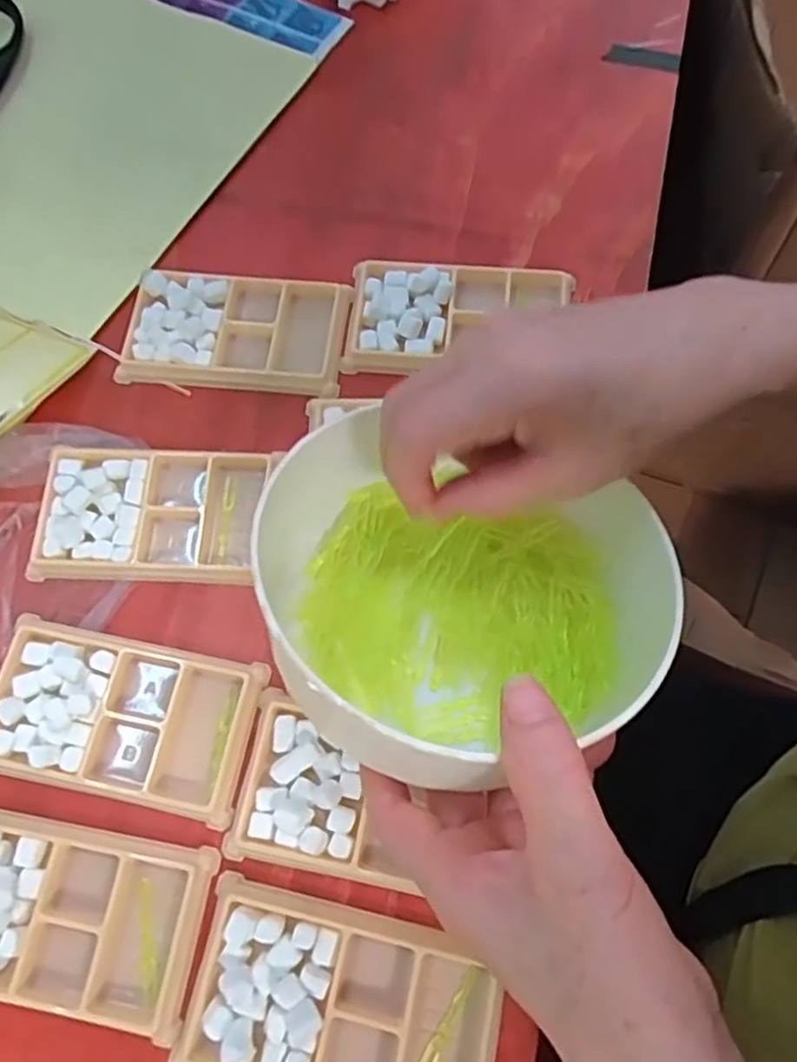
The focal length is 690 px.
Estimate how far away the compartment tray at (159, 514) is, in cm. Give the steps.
Opposite edges: (27, 577), (282, 453)
Real size ≈ 15.8 cm
Size in pixels = sqrt((282 - 27)^2 + (577 - 453)^2) = 284 px
Depth = focal length * real size / size in pixels = 690 * 15.8 / 284 = 38.4 cm
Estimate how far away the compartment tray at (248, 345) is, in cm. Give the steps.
Opposite edges: (129, 324), (345, 339)
Real size ≈ 13.4 cm
Size in pixels = sqrt((345 - 129)^2 + (339 - 324)^2) = 217 px
Depth = focal length * real size / size in pixels = 690 * 13.4 / 217 = 42.6 cm
